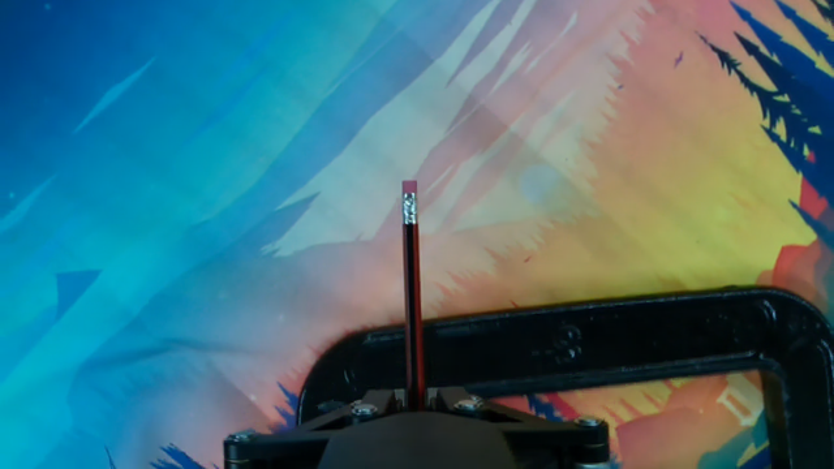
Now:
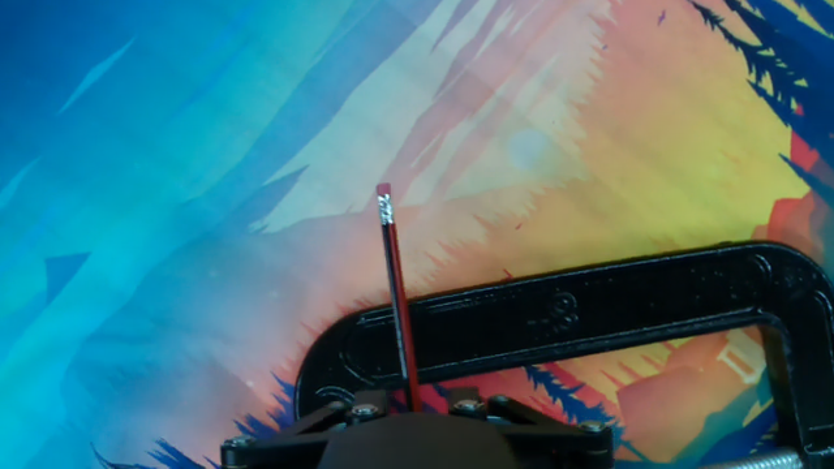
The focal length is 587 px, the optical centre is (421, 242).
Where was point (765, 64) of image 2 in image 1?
[780, 110]
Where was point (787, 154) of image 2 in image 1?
[797, 200]
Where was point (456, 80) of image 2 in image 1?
[471, 113]
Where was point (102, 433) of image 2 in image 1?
[107, 446]
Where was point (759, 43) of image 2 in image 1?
[774, 89]
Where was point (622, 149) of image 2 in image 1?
[632, 188]
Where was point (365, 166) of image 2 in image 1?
[377, 194]
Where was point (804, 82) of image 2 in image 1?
[818, 130]
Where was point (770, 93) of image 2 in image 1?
[783, 139]
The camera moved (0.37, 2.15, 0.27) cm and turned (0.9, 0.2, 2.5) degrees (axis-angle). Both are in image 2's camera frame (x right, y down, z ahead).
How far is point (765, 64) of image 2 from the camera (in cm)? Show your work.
In image 1: (780, 110)
Lens distortion: small
Corrected for the turn = (780, 110) rotated by (-0.9, -0.2, -2.5) degrees = (770, 105)
Parallax in y = 105 - 64 = 41 px
Pixels from centre = 105 - 242 = -137 px
Depth = (focal length * move down - pixels from centre * move ahead) / parallax = (587 * 2.15 - (-137) * 0.27) / 41 = (1262.05 - (-36.99)) / 41 = 1299.04 / 41 = 31.7 cm
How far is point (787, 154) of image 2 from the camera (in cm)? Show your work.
In image 1: (797, 200)
Lens distortion: small
Corrected for the turn = (797, 200) rotated by (-0.9, -0.2, -2.5) degrees = (792, 193)
Parallax in y = 193 - 154 = 39 px
Pixels from centre = 193 - 242 = -49 px
Depth = (focal length * move down - pixels from centre * move ahead) / parallax = (587 * 2.15 - (-49) * 0.27) / 39 = (1262.05 - (-13.23)) / 39 = 1275.28 / 39 = 32.7 cm
